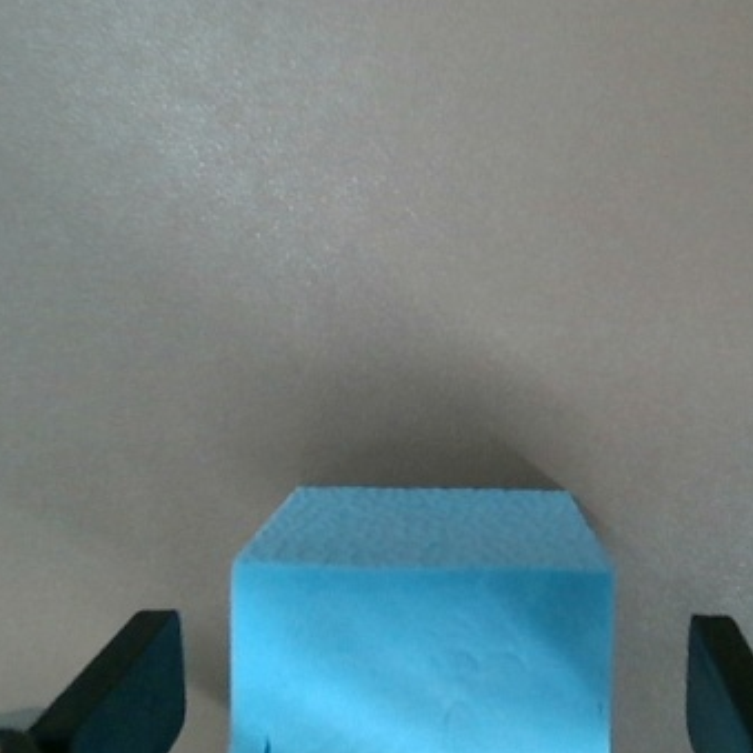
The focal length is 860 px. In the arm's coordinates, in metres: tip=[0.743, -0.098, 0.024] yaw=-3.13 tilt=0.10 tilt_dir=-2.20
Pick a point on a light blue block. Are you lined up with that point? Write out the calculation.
Light blue block: pixel (420, 634)
Where the gripper would land: (435, 670)
Gap right in the image: about -0.001 m
Gap up in the image: about 0.018 m
Image right, in the arm's axes = (cos(yaw), sin(yaw)) = (cos(-3.13), sin(-3.13)) = (-1.000, -0.012)
Image up, in the arm's axes = (-sin(yaw), cos(yaw)) = (0.012, -1.000)
Move = gap right * image right + gap up * image up = -0.001 * (-1.000, -0.012) + 0.018 * (0.012, -1.000) = (0.001, -0.018) m
Target = tip + move = (0.743, -0.098) + (0.001, -0.018) = (0.744, -0.116) m
Distance to move = sqrt(0.001^2 + (-0.018)^2) = 0.018 m
Lined up (within 0.02 m)? 0.018 < 0.02, so yes
